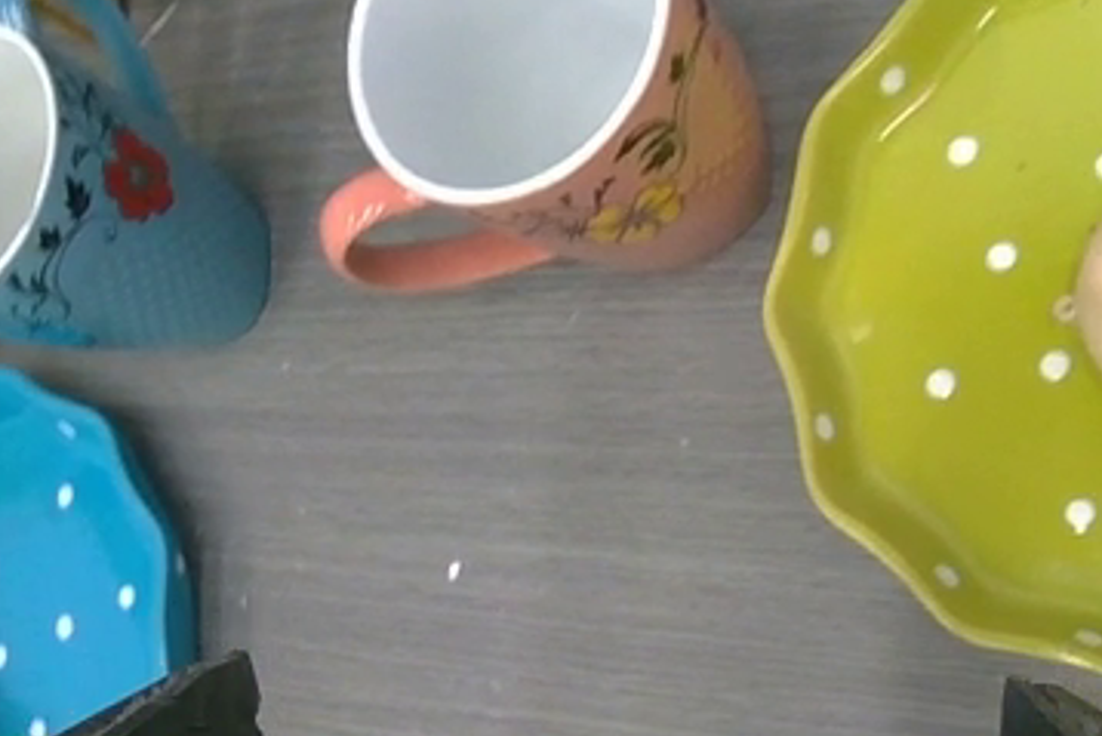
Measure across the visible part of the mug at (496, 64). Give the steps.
Real size ≈ 8.8 cm
Edges: (350, 78), (733, 42)
Size in the image = √((733 - 350)² + (78 - 42)²) = 385 px
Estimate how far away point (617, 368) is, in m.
0.386
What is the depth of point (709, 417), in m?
0.373
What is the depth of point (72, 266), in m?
0.361
